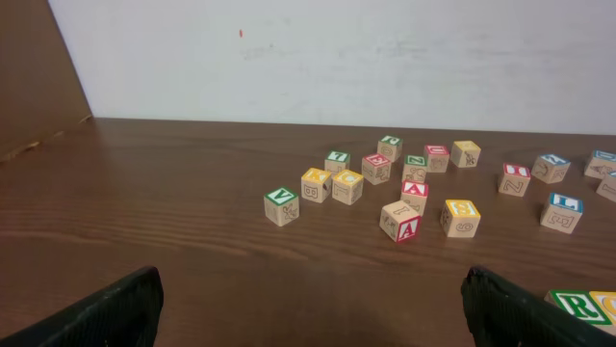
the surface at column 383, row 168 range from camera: 0.427 metres
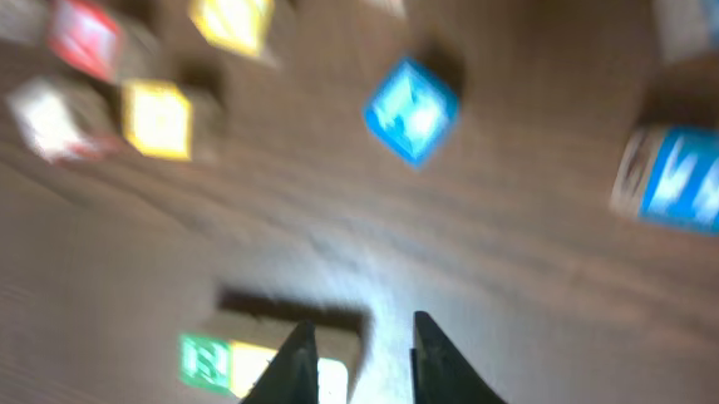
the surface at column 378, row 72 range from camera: 0.200 metres
